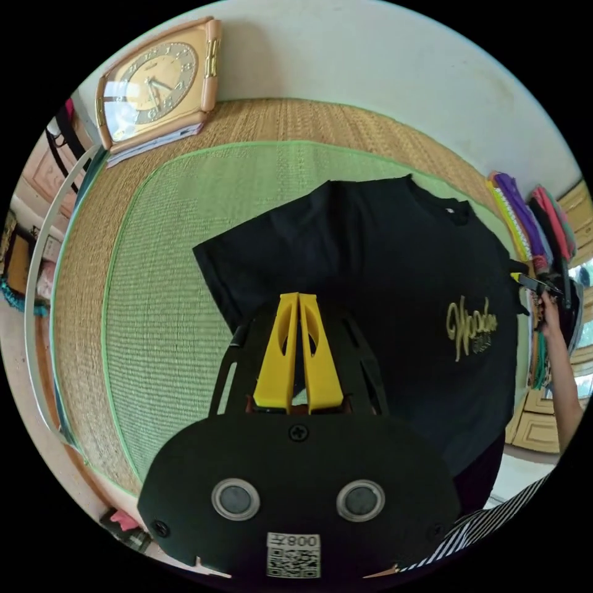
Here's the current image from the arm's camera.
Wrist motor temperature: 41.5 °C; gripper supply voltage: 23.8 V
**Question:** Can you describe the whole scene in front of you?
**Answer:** A black t-shirt lies spread out on a woven mat, with my yellow-tipped gripper over it. A clock stands near the wall at the upper left, and colourful folded fabrics are stacked on the right. A person's arm reaches in on the right, near another dark gripper with a yellow tip.

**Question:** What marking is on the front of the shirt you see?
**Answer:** It has gold-coloured, script-style lettering on the front.

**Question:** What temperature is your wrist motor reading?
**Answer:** My wrist motor is reading 41.5 °C.

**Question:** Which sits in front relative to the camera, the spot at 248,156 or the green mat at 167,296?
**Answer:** green mat at 167,296

